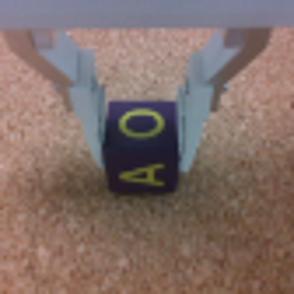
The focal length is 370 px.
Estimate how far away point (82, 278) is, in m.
0.164
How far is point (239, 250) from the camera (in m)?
0.171
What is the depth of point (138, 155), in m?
0.172
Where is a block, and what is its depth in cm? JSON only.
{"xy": [141, 148], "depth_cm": 16.8}
